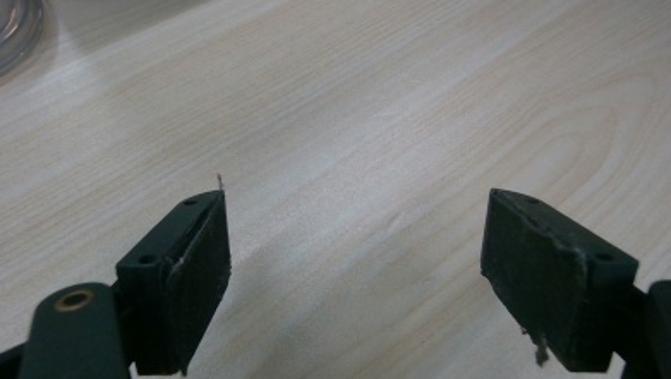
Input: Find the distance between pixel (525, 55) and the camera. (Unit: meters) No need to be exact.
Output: about 0.16 m
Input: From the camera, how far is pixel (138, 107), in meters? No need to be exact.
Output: about 0.14 m
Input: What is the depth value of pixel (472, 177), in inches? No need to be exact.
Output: about 5 in
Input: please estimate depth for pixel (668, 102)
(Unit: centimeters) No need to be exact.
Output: about 16 cm
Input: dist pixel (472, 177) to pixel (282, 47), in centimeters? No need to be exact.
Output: about 10 cm
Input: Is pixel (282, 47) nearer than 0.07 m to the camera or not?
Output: no
